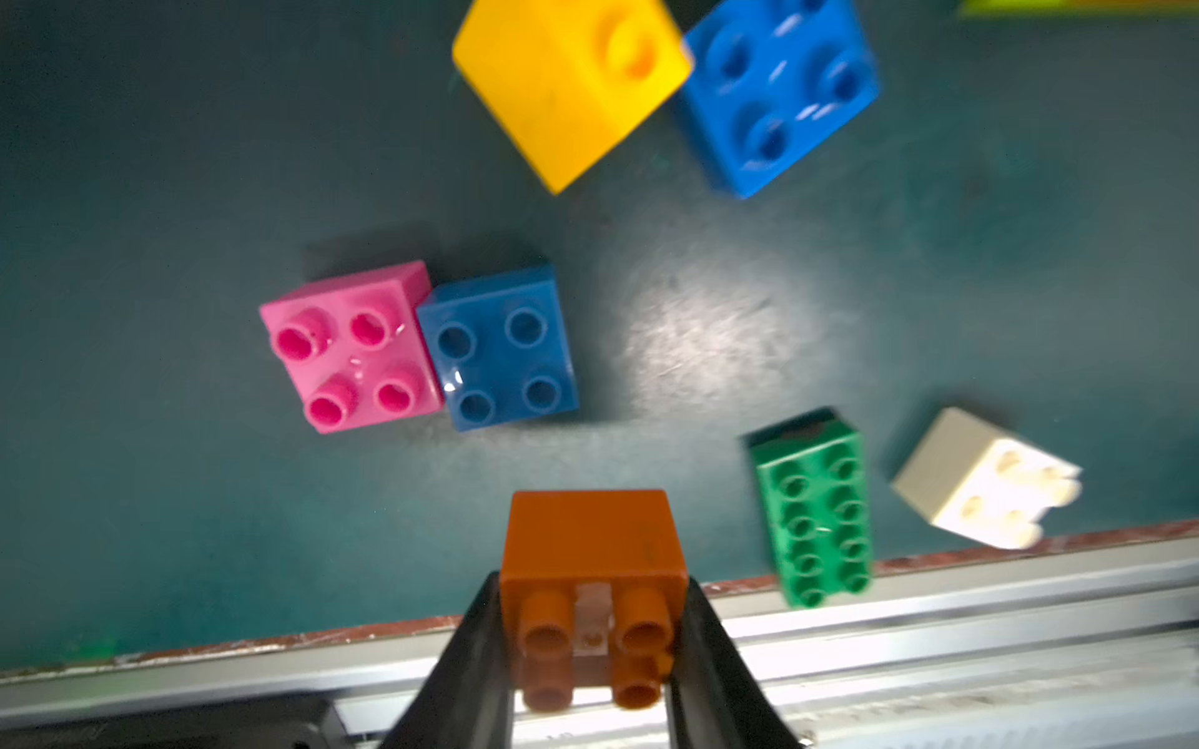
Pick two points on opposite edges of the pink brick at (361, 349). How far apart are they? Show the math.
Real span: about 3.1 cm
Opposite edges: (284, 365), (422, 337)
Span in the image = sqrt((422 - 284)^2 + (365 - 337)^2) = 141 px
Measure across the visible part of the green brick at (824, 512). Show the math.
Real span: about 3.2 cm
Opposite edges: (768, 524), (867, 503)
Span in the image = sqrt((867 - 768)^2 + (524 - 503)^2) = 101 px
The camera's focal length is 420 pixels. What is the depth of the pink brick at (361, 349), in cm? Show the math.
Depth = focal length * real span / span in the image = 420 * 3.1 / 141 = 9.2 cm
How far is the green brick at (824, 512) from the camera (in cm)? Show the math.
Depth = focal length * real span / span in the image = 420 * 3.2 / 101 = 13.3 cm
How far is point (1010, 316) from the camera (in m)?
0.13
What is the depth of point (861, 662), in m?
0.18
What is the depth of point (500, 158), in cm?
10.0
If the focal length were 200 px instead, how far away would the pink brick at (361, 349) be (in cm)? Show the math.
Depth = focal length * real span / span in the image = 200 * 3.1 / 141 = 4.4 cm
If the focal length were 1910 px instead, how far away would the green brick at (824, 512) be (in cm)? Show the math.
Depth = focal length * real span / span in the image = 1910 * 3.2 / 101 = 60.5 cm
